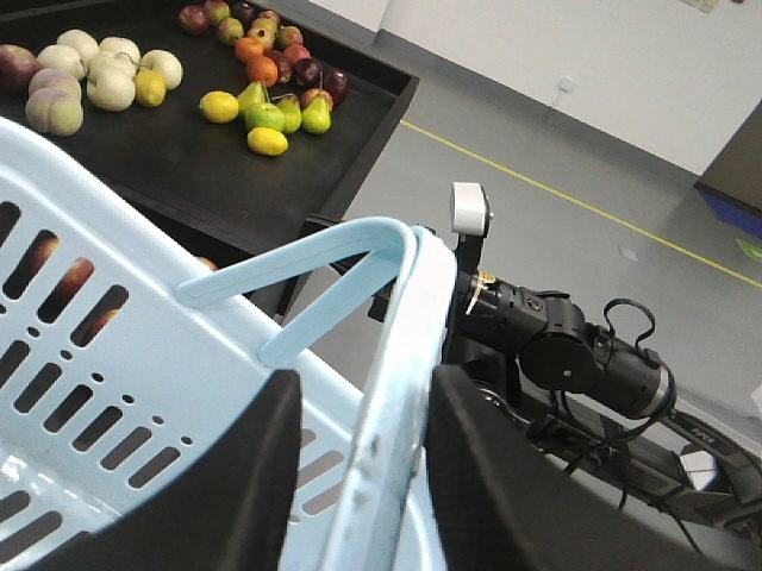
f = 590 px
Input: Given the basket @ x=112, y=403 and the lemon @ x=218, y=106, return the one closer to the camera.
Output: Pretty sure it's the basket.
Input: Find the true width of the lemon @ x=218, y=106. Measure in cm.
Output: Around 7.8 centimetres, I'd say.
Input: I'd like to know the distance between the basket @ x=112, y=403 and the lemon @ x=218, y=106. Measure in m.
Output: 1.008 metres
